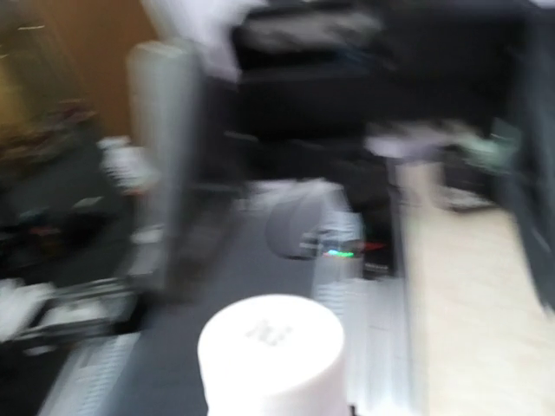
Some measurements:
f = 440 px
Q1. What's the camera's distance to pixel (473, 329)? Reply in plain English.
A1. The z-distance from the camera to pixel (473, 329) is 0.473 metres.

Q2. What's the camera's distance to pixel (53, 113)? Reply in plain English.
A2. The z-distance from the camera to pixel (53, 113) is 4.622 metres.

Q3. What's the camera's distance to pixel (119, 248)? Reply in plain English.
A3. The z-distance from the camera to pixel (119, 248) is 2.514 metres.

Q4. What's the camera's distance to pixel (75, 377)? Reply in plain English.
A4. The z-distance from the camera to pixel (75, 377) is 0.691 metres.

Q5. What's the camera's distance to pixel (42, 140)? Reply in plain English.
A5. The z-distance from the camera to pixel (42, 140) is 4.808 metres.

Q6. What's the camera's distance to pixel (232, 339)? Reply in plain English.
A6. The z-distance from the camera to pixel (232, 339) is 0.077 metres.

